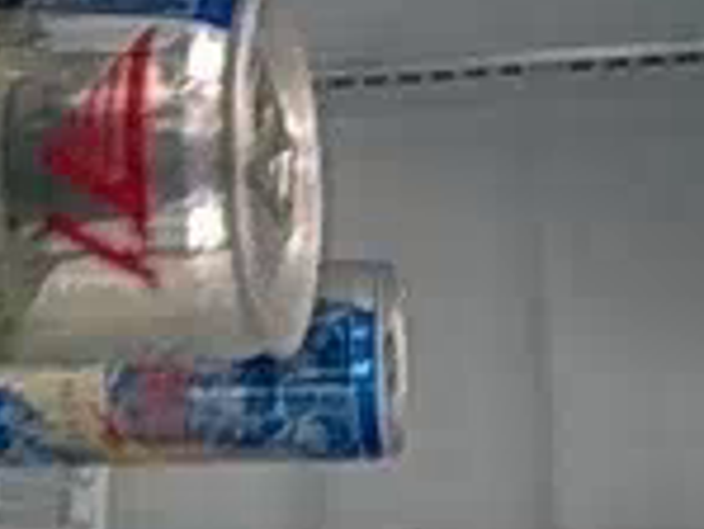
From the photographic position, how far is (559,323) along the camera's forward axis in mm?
430

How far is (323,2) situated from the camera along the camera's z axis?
36.6 centimetres

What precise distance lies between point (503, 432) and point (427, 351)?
1.77 inches

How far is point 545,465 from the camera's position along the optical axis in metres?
0.42

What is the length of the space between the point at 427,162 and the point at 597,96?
79mm

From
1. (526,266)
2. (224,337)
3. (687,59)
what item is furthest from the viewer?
(526,266)

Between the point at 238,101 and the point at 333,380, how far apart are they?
13.9 centimetres

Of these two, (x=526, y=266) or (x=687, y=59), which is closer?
(x=687, y=59)

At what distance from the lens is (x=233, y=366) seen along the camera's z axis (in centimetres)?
25.2

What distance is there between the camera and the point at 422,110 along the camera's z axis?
453 mm

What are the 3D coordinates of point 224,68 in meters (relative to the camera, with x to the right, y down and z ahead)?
(-0.015, -0.023, 0.118)

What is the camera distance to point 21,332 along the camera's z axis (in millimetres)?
129

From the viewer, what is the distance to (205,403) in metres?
0.25

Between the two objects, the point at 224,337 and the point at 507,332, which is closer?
the point at 224,337

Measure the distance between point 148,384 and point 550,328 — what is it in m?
0.22

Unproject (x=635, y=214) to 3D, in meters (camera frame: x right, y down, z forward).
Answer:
(0.120, -0.022, 0.435)

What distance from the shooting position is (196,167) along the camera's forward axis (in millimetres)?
116

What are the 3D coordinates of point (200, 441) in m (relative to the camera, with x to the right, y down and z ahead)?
(-0.037, 0.043, 0.257)

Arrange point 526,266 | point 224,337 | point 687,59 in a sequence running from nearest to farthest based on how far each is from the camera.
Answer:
point 224,337, point 687,59, point 526,266

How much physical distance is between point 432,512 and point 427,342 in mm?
69

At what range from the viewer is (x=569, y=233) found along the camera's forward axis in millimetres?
438

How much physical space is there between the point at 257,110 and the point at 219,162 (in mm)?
10
